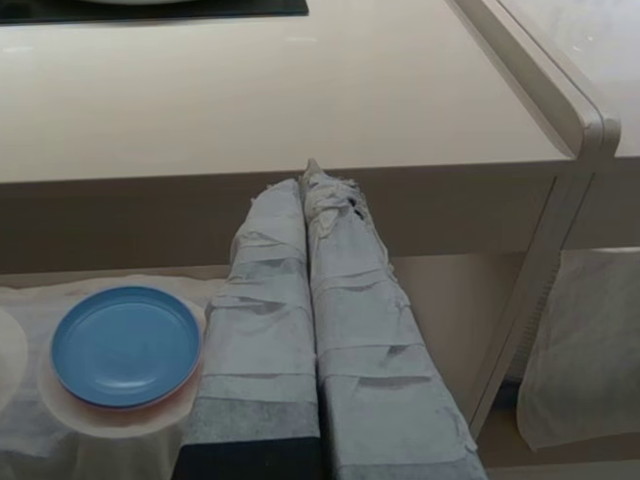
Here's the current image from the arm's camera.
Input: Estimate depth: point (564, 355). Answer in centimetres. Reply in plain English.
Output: Relative to the camera, point (564, 355) sits at a depth of 80.0 cm.
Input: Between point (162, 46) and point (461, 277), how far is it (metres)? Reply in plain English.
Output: The estimated distance from point (162, 46) to point (461, 277) is 0.389 m.
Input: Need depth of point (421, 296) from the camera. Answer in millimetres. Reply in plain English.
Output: From where the picture was taken, point (421, 296) is about 828 mm away.
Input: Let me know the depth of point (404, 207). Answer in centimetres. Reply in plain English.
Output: The range from the camera to point (404, 207) is 47.3 cm.
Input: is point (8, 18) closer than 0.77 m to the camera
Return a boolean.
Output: True
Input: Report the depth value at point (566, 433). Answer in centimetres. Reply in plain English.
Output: From the viewpoint of this photo, point (566, 433) is 84.3 cm away.
